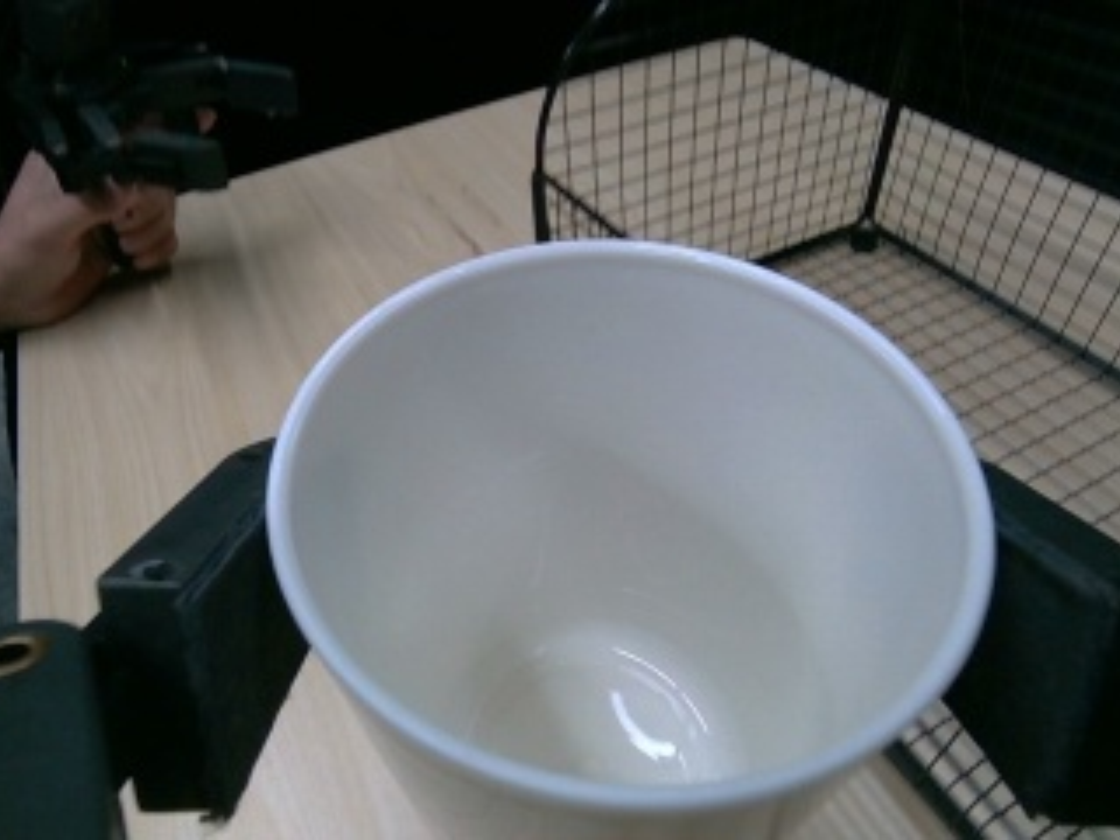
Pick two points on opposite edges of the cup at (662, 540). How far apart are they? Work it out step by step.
True size ≈ 6.2 cm
Opposite edges: (271, 540), (995, 540)
Apparent size = 995 - 271 = 724 px
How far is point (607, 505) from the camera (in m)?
0.115
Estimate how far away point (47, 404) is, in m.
0.395
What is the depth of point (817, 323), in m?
0.081
